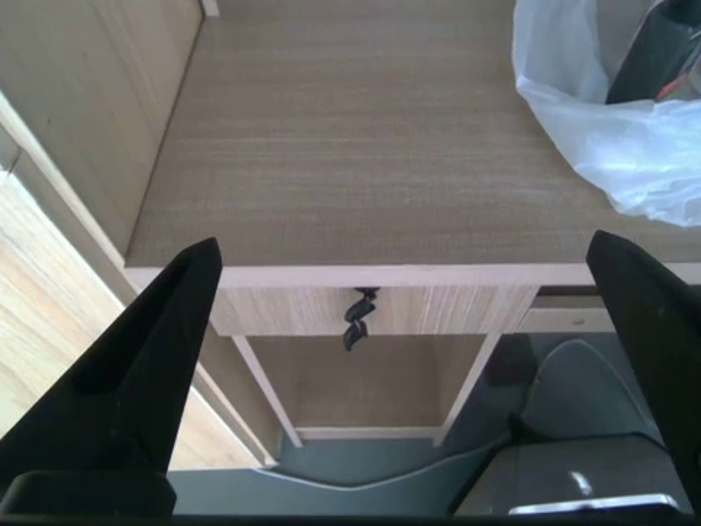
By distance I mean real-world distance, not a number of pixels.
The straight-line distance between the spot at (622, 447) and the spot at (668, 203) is 71.5 cm.
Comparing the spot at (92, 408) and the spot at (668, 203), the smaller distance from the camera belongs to the spot at (92, 408).
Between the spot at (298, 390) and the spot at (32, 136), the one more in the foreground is the spot at (32, 136).
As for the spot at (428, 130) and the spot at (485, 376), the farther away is the spot at (485, 376).
